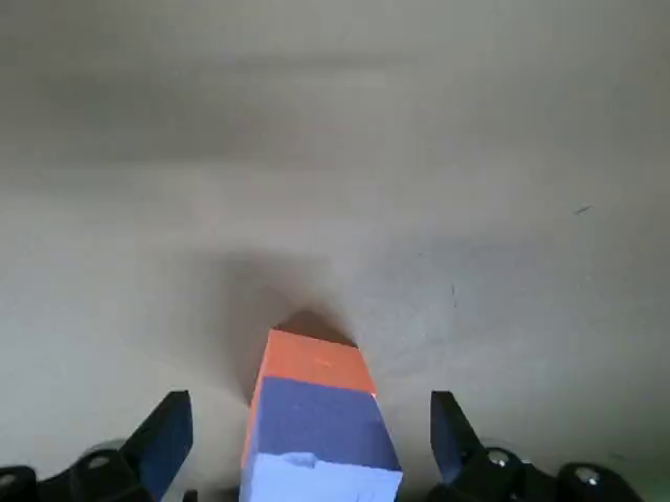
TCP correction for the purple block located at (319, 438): right by 0.1 inches and down by 0.8 inches
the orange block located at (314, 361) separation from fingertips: 3.0 inches
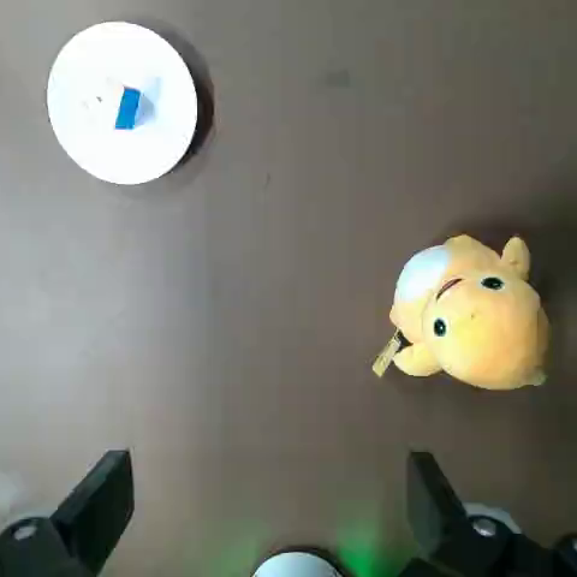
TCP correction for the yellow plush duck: right by 6.1 inches and up by 0.2 inches
